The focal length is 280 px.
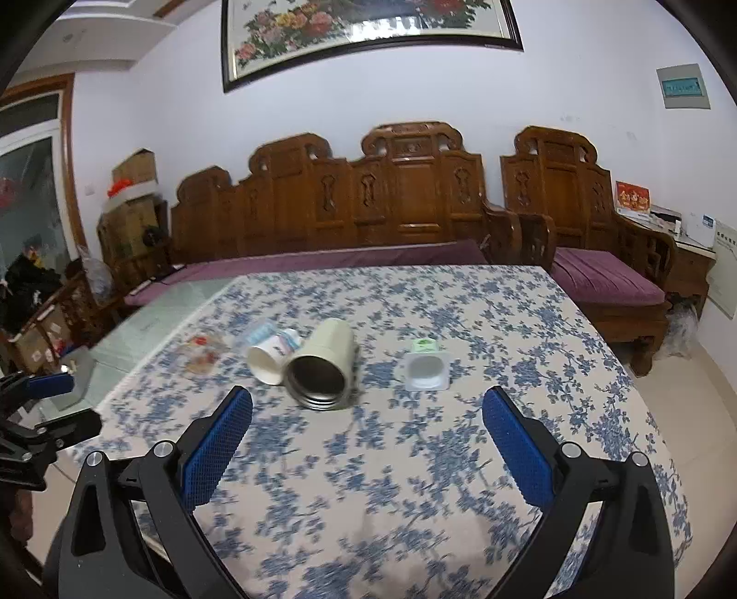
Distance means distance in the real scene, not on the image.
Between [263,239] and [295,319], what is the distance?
3.870 ft

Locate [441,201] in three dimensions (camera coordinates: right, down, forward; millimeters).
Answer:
(376, -552, 1326)

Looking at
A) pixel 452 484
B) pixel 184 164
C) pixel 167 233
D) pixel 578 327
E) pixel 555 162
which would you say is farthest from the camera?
pixel 167 233

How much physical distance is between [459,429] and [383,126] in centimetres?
145.8

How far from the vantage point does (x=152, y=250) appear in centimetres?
157.4

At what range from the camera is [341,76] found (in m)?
1.17

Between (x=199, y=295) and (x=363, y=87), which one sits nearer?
(x=199, y=295)

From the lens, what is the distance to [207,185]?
1.57 m

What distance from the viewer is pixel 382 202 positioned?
139.3 cm

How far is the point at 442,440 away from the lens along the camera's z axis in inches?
12.09

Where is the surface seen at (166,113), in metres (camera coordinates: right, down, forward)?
(-1.568, -1.540, 1.375)

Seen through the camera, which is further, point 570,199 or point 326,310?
point 570,199

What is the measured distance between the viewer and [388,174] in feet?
4.42

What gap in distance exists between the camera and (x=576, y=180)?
42.81 inches

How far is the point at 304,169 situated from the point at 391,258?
29.41 inches

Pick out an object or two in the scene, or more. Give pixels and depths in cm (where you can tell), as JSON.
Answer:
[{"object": "tumbler", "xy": [325, 367]}, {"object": "small cup", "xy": [426, 367], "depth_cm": 37.6}]

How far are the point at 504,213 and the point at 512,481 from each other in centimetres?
84.3

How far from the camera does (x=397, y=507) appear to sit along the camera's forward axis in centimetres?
23.8
